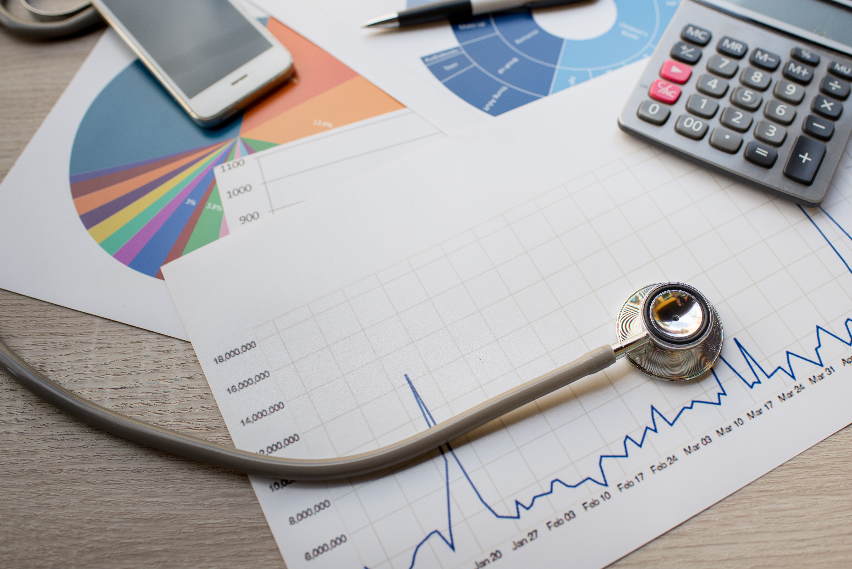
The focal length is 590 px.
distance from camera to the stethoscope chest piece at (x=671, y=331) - 24.3 cm
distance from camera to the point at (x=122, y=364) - 26.1 cm
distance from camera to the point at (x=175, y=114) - 31.2 cm
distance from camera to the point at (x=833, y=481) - 23.7 cm
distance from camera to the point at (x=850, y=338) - 25.4 cm
